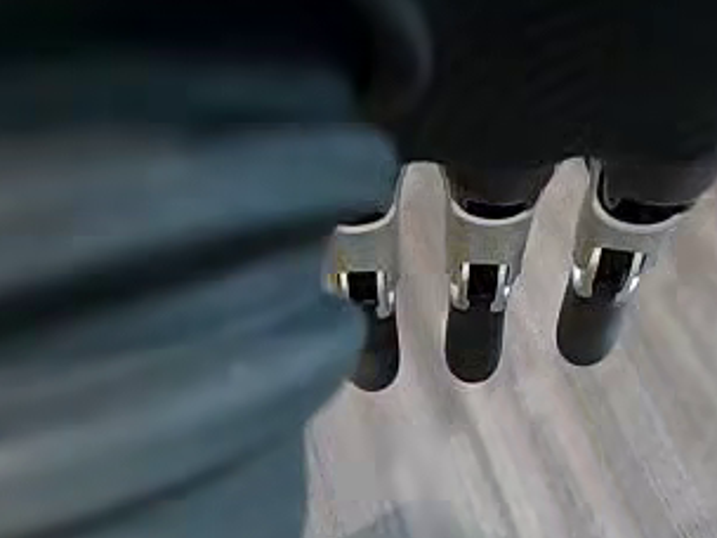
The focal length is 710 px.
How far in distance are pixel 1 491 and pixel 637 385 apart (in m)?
0.611

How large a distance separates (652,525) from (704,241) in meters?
0.261

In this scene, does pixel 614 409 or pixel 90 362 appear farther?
pixel 614 409

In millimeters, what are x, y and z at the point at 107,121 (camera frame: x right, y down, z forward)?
(-14, -8, 46)

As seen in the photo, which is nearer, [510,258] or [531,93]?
[531,93]

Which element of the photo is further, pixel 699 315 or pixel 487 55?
pixel 699 315

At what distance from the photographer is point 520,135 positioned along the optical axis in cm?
6.9

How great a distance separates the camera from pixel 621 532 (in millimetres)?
530

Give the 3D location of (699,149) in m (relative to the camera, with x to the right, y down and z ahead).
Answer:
(0.034, -0.012, 0.073)

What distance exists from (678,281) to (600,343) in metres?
0.510

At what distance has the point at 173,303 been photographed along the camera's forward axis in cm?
5.0

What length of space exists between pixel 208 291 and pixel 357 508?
676 millimetres

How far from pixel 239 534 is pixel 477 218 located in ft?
0.266

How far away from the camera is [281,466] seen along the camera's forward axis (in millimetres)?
63

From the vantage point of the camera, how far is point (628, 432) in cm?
57.3

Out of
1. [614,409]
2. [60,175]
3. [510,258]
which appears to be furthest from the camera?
[614,409]

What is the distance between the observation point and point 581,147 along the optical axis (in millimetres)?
73

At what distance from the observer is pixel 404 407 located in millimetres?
716

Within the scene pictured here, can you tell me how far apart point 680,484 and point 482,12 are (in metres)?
0.561

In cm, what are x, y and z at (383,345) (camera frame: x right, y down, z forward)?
(0.5, 1.7, 15.7)

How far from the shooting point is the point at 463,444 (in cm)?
65.7

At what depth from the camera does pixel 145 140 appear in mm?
47

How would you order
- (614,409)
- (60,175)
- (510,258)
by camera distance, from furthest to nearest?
1. (614,409)
2. (510,258)
3. (60,175)
